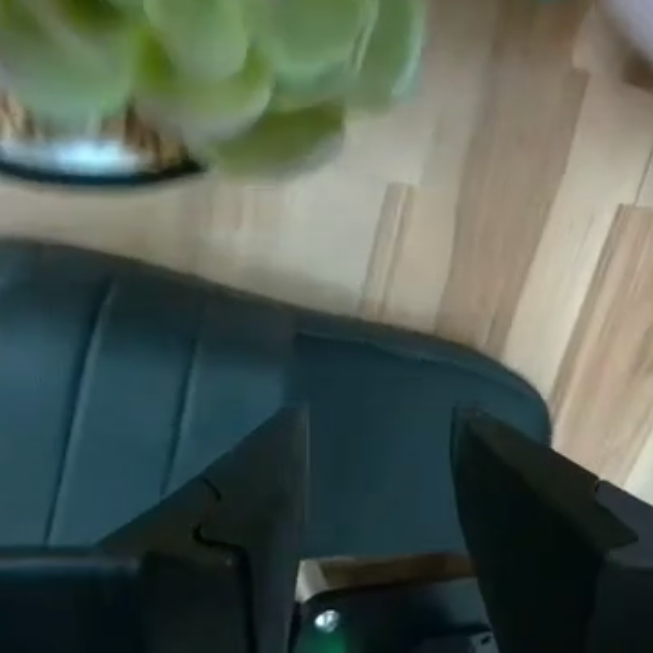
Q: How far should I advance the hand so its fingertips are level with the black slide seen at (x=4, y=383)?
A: 1.4 centimetres.
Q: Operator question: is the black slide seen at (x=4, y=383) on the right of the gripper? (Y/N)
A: N.
